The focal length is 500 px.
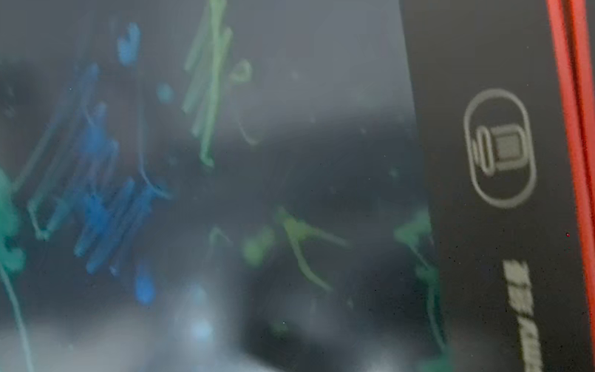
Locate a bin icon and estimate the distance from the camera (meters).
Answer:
(498, 146), 0.090 meters

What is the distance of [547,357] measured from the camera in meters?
0.089

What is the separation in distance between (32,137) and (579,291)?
0.439ft

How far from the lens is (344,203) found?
0.104 metres

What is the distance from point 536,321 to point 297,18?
75 millimetres

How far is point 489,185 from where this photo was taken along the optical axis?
0.298 ft

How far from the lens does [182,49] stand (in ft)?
0.393

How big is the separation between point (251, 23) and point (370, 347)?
7.0 centimetres

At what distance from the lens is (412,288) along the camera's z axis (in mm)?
99

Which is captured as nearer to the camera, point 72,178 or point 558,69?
point 558,69

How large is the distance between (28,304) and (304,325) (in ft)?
0.257

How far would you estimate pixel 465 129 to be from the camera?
92mm

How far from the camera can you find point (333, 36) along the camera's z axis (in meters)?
0.103

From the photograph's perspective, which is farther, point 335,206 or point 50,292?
point 50,292

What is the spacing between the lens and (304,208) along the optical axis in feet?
0.357

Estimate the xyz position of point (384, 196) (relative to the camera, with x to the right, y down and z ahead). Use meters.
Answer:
(0.018, 0.002, 0.100)

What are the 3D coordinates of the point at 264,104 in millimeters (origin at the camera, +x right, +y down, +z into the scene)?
(-6, -17, 111)

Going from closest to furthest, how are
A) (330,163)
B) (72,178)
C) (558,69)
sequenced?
1. (558,69)
2. (330,163)
3. (72,178)
